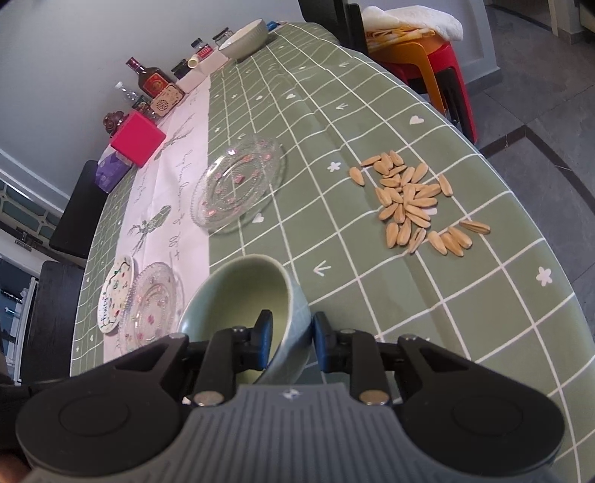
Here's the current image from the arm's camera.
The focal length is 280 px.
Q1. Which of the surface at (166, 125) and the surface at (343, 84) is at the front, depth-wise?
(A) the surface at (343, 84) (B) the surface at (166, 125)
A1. (A) the surface at (343, 84)

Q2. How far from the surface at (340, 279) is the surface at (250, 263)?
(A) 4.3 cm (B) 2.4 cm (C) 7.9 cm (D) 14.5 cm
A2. (C) 7.9 cm

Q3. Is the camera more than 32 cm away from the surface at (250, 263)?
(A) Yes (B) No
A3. (B) No

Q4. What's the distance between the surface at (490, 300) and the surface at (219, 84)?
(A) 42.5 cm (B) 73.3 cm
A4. (B) 73.3 cm

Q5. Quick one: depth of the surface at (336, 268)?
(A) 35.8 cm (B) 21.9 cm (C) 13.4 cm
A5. (B) 21.9 cm

